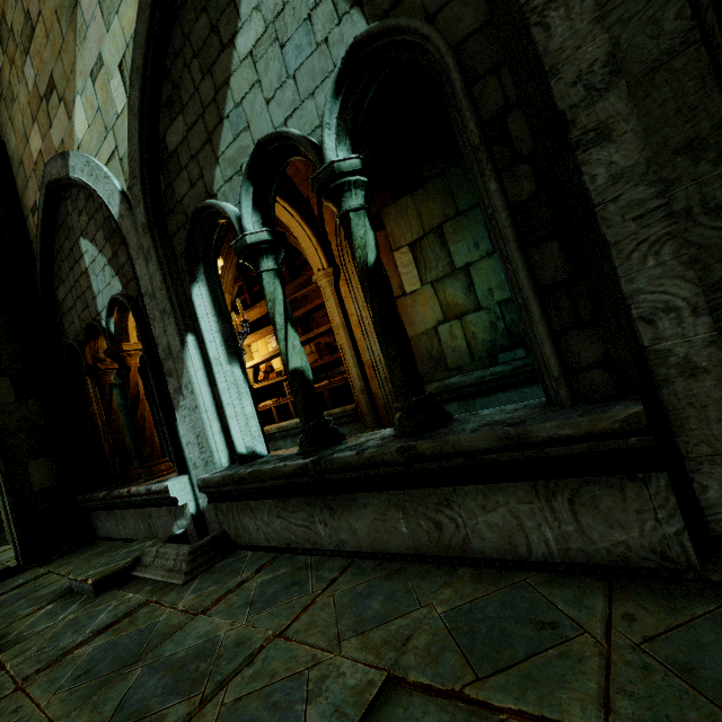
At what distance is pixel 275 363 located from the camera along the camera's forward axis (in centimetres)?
872

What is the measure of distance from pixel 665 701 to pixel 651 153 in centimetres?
194

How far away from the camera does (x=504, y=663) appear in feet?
4.55

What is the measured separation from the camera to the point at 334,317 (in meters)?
6.34

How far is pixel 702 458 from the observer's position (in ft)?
4.92

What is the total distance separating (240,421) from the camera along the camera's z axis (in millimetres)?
3490

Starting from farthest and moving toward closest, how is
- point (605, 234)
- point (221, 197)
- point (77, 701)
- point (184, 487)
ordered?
point (184, 487), point (221, 197), point (77, 701), point (605, 234)

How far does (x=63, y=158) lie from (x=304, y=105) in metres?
4.36

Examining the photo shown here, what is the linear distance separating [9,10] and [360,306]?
22.7ft

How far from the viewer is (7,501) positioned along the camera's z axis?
18.2ft

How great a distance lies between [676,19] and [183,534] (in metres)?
5.19

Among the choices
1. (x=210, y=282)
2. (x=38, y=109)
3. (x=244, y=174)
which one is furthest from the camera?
(x=38, y=109)

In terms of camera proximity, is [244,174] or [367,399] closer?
[244,174]

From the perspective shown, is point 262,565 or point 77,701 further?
point 262,565

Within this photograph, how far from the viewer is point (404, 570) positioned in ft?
7.45

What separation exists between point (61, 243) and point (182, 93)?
3822 mm

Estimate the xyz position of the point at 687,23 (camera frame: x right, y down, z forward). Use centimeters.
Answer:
(123, -127, 136)

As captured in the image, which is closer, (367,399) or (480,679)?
(480,679)

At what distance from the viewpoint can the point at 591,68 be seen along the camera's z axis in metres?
1.54

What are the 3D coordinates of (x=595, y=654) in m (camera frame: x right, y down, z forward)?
(0.85, 1.07, 1.31)

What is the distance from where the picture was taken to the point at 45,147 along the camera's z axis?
5355 mm

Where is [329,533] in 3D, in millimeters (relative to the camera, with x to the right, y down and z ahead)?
(-232, 1284, 2695)

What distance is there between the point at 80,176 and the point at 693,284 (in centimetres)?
620
